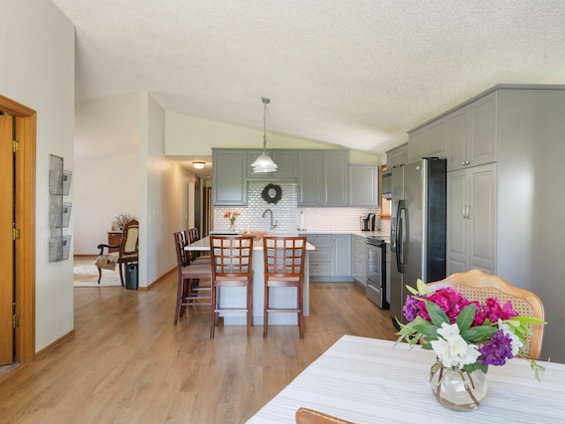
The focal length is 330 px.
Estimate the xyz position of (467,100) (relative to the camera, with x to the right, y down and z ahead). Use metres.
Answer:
(1.63, -0.99, 2.95)

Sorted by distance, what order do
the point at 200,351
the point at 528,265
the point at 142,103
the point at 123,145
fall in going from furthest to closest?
the point at 123,145 > the point at 142,103 > the point at 200,351 > the point at 528,265

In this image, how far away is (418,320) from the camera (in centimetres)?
88

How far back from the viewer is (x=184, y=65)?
3.86m

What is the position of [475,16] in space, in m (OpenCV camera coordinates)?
(1.22, -1.24, 2.12)

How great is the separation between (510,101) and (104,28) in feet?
11.9

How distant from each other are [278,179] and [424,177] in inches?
127

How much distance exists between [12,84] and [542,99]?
3.92m

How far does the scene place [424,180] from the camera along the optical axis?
3.07 metres

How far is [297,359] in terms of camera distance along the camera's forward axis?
278 centimetres

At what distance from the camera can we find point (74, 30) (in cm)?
322

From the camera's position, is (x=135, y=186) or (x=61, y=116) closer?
(x=61, y=116)

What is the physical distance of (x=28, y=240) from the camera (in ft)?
8.58

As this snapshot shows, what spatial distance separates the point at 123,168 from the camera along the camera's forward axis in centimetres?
851

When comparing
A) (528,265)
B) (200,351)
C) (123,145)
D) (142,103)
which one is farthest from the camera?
(123,145)

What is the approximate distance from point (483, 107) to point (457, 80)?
1.68 ft

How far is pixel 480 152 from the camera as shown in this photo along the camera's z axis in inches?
103

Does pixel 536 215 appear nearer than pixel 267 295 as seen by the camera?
Yes

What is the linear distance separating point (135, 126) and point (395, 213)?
16.2 feet

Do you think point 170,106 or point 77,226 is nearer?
point 170,106

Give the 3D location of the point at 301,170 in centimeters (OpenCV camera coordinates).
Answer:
(35, -76, 602)

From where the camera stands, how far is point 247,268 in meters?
3.45

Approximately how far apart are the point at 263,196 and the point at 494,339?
213 inches
